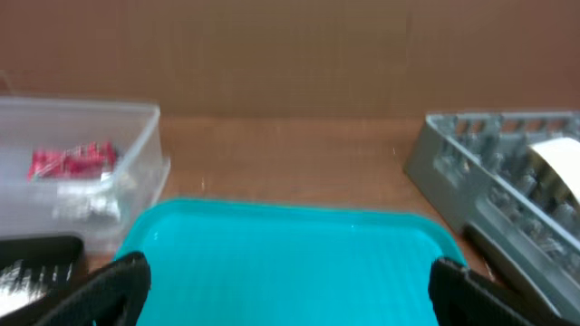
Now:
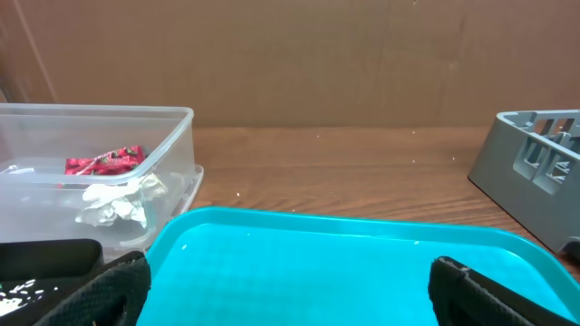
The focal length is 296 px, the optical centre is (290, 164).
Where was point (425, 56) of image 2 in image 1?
[375, 55]
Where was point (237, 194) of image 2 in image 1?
[202, 184]
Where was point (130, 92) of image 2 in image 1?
[91, 79]
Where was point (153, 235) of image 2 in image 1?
[127, 227]
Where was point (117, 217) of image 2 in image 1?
[92, 214]
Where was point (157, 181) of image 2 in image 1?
[129, 180]
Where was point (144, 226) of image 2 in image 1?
[119, 220]
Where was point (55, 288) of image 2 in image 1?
[41, 275]
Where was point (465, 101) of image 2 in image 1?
[409, 96]
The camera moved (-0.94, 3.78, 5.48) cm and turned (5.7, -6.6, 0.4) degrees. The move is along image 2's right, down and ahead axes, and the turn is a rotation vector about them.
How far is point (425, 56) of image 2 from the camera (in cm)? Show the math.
In image 1: (375, 55)
Lens distortion: small
Corrected for the turn = (375, 55) rotated by (-5.7, 6.6, -0.4) degrees = (409, 83)
Shift in y = 83 − 56 = 27 px
Pixels from centre = 83 − 164 = -81 px
Depth = (focal length × move down − pixels from centre × move ahead) / shift = (296 × 3.78 − (-81) × 5.48) / 27 = (1118.88 − (-443.88)) / 27 = 1562.76 / 27 = 57.9 cm
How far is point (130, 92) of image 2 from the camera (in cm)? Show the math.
In image 1: (91, 79)
Lens distortion: small
Corrected for the turn = (91, 79) rotated by (-5.7, 6.6, -0.4) degrees = (140, 116)
Shift in y = 116 − 92 = 24 px
Pixels from centre = 116 − 164 = -48 px
Depth = (focal length × move down − pixels from centre × move ahead) / shift = (296 × 3.78 − (-48) × 5.48) / 24 = (1118.88 − (-263.04)) / 24 = 1381.92 / 24 = 57.6 cm
